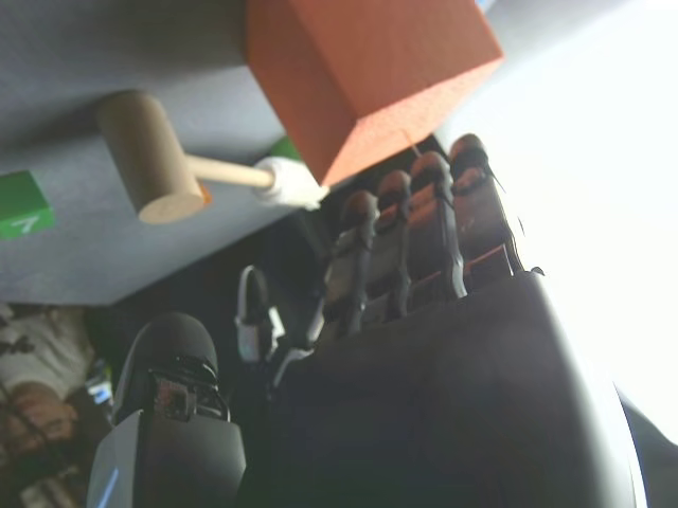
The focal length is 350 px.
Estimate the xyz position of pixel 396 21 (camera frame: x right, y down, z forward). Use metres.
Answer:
(0.017, -0.126, 0.176)

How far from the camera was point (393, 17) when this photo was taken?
176 millimetres

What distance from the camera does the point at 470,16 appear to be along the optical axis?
0.623 feet

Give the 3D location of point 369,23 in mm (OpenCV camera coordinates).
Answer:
(3, -122, 171)

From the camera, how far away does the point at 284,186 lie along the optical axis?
32.9 centimetres

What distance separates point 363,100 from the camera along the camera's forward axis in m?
0.163

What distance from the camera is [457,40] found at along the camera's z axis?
7.30 inches

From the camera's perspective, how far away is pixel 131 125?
204mm

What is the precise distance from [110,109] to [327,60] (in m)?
0.141

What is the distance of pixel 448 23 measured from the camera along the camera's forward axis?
0.607 ft

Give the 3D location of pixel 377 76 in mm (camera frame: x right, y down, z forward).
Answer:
(7, -93, 168)

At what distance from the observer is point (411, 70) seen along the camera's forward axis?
174mm

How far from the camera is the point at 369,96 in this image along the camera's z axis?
0.164 m
